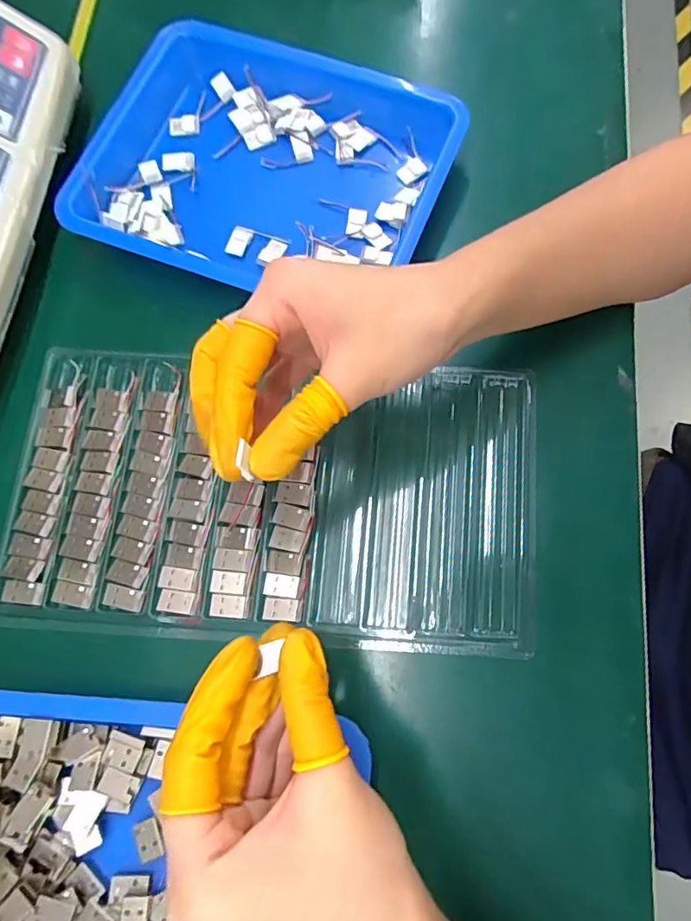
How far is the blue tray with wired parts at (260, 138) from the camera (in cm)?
31.9
